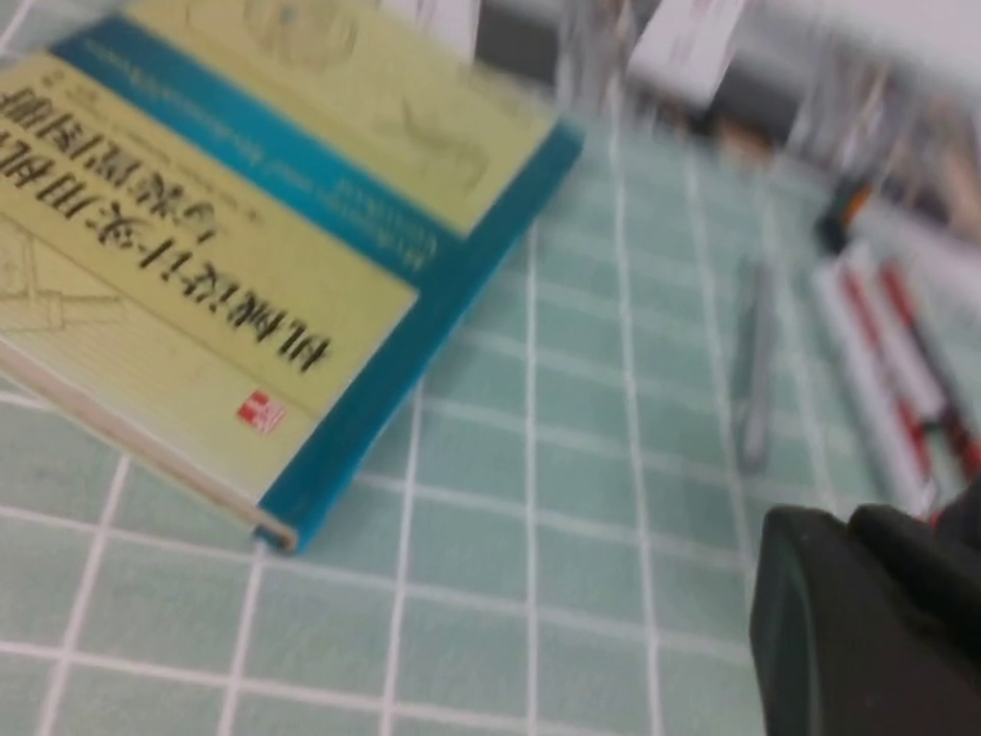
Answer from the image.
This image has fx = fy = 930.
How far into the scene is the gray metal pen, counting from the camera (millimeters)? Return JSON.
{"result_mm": 432}
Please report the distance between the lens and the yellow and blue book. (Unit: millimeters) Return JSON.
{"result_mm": 347}
